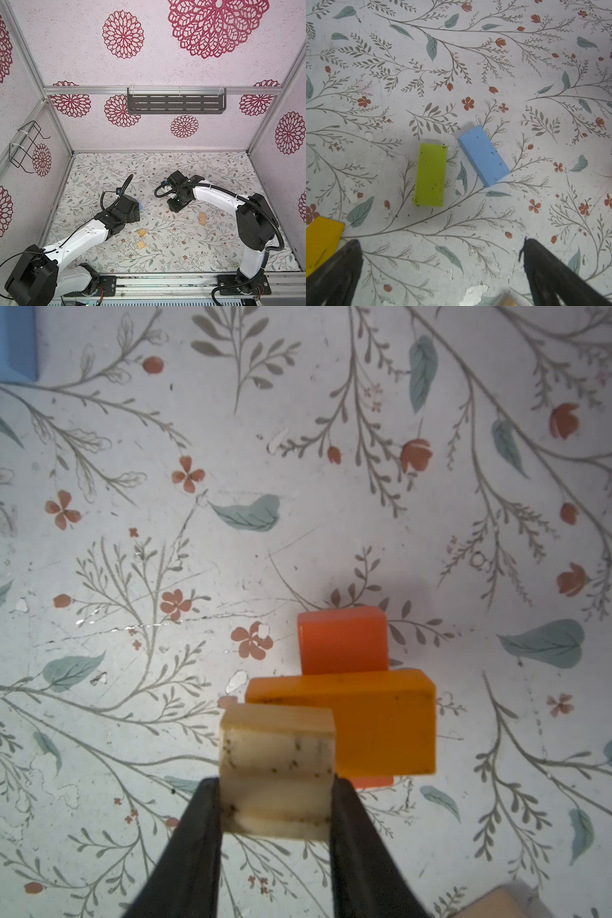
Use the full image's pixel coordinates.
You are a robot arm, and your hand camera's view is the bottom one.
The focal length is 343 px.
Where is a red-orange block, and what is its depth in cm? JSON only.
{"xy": [343, 643], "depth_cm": 11.4}
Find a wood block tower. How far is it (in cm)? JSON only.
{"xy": [400, 692], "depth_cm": 10.1}
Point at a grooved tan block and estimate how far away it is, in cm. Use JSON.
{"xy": [278, 757], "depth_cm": 8.9}
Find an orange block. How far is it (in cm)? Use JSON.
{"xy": [382, 730], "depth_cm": 10.3}
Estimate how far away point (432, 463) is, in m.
0.130
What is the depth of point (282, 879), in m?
0.170
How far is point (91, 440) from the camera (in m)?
0.136
